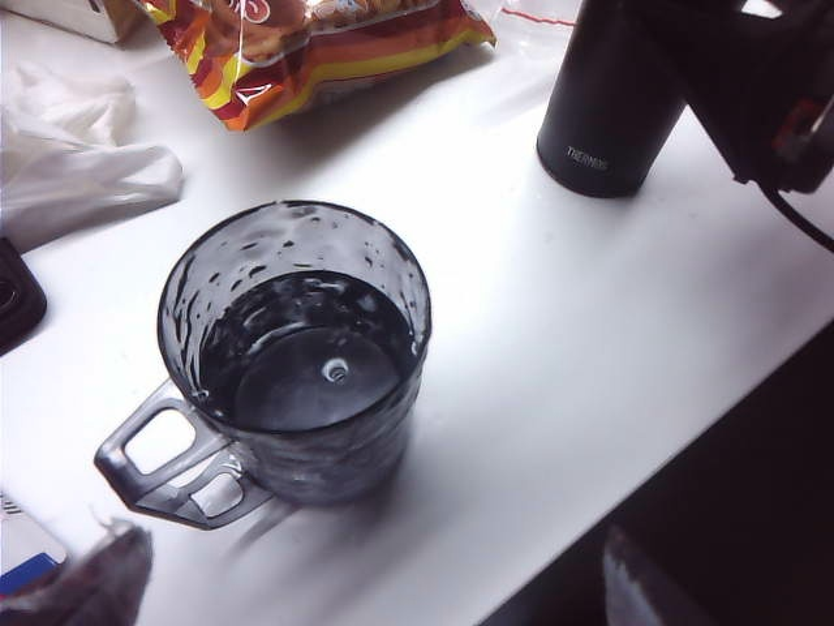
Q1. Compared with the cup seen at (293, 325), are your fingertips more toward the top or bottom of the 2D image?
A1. The fingertips are nearer the bottom of the 2D image than the cup seen at (293, 325).

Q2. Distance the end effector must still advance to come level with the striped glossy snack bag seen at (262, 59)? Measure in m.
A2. 0.229 metres forward.

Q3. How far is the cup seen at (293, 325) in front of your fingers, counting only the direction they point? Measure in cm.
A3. Roughly 13.5 centimetres.

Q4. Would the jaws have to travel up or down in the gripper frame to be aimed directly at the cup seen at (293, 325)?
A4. The gripper should go down.

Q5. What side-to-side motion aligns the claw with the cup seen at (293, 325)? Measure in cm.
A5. From here, 4.5 centimetres left.

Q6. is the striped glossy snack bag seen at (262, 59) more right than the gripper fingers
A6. nope

